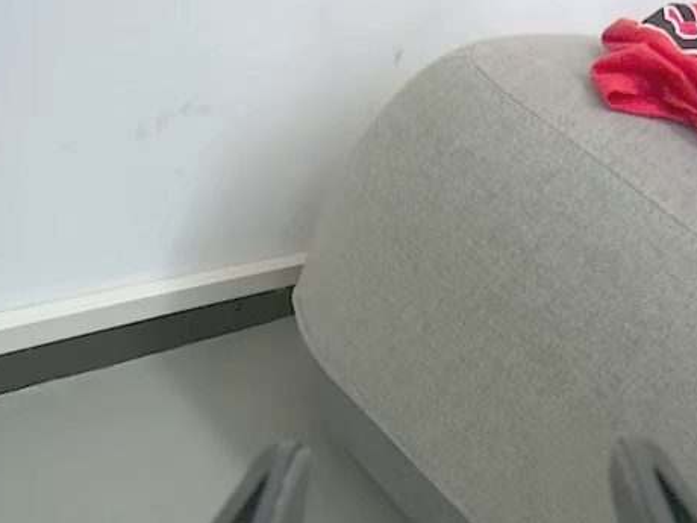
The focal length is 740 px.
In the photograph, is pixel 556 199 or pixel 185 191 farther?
pixel 185 191

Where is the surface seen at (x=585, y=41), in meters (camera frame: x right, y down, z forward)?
(0.150, -0.138, 0.483)

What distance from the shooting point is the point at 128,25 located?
0.459 metres

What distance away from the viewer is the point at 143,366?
2.022 feet

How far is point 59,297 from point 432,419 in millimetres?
277

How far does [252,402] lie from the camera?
61.9 cm

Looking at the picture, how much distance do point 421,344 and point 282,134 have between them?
220 mm

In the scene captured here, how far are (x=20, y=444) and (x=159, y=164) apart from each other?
0.701 feet

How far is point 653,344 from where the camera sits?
1.147ft

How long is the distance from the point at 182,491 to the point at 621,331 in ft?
1.088

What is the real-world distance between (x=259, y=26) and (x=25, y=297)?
0.236 m

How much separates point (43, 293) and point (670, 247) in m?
0.404

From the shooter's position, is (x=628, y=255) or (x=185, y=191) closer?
(x=628, y=255)

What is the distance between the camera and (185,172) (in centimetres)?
54.9

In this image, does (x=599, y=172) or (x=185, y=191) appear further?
(x=185, y=191)

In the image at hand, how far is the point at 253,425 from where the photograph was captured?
1.958 ft

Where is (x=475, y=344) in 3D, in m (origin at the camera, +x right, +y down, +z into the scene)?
(0.073, 0.047, 0.420)

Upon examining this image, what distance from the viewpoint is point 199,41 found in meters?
0.495

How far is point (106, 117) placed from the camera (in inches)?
19.01

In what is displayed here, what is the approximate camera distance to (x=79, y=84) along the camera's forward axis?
0.459m

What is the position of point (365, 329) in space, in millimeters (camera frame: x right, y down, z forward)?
(12, 44, 482)
